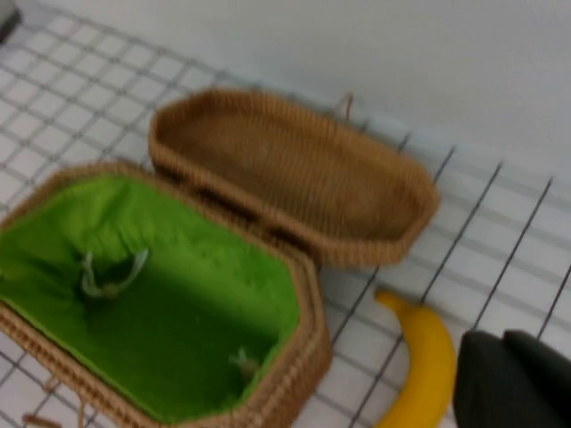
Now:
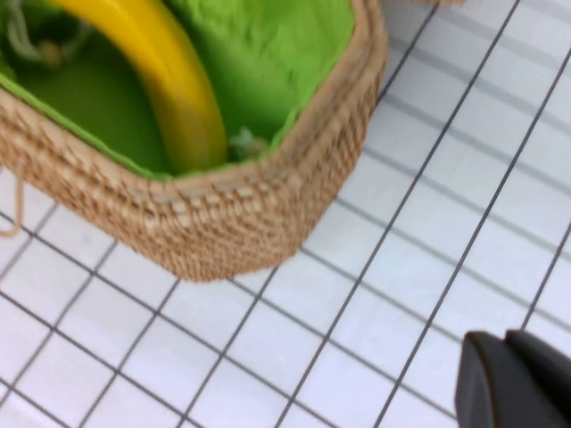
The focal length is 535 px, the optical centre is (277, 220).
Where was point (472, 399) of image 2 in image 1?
on the gripper
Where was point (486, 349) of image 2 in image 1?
on the gripper
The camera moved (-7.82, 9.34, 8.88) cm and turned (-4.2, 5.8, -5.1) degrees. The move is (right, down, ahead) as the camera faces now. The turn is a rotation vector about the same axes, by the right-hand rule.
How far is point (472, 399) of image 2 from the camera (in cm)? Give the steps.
Match in image 1: it moves with the camera, so can't triangulate
Depth by eye ≈ 9.4 cm
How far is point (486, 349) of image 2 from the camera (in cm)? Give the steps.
Match in image 1: it moves with the camera, so can't triangulate
Depth by eye ≈ 10.5 cm
